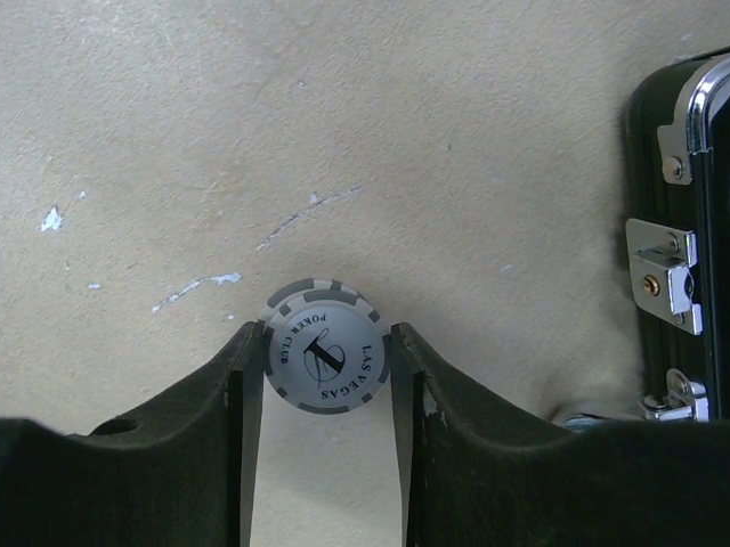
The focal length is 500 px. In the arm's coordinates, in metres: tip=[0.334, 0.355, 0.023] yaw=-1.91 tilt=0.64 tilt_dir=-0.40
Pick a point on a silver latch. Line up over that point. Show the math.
Silver latch: at (662, 247)
Going straight down, the gripper lands at: (328, 331)
Offset right in the picture ~ 0.087 m
Offset up in the picture ~ 0.027 m
Picture right, in the arm's axes = (cos(yaw), sin(yaw)) = (cos(-1.91), sin(-1.91)) = (-0.333, -0.943)
Picture up, in the arm's axes = (-sin(yaw), cos(yaw)) = (0.943, -0.333)
Move = offset right * picture right + offset up * picture up = 0.087 * (-0.333, -0.943) + 0.027 * (0.943, -0.333) = (-0.004, -0.091) m
Goal = tip + move = (0.334, 0.355) + (-0.004, -0.091) = (0.330, 0.264) m
Distance to move = sqrt((-0.004)**2 + (-0.091)**2) = 0.091 m
Lined up before moving (within 0.02 m)? 0.091 >= 0.02, so no
